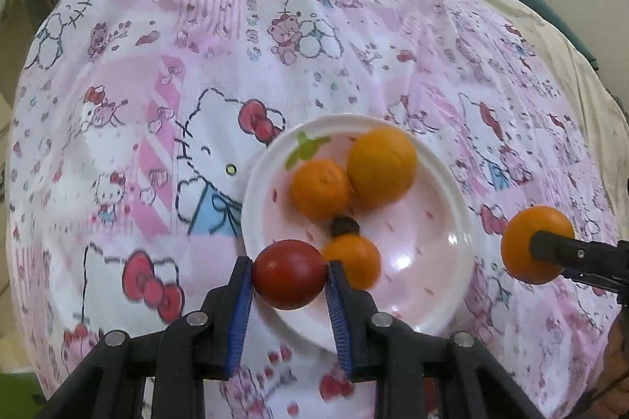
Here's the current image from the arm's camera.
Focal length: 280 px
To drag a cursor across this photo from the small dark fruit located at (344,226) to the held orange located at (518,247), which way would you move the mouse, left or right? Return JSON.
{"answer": "right"}
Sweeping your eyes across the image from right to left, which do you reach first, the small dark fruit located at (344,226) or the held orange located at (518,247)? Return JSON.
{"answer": "the held orange"}
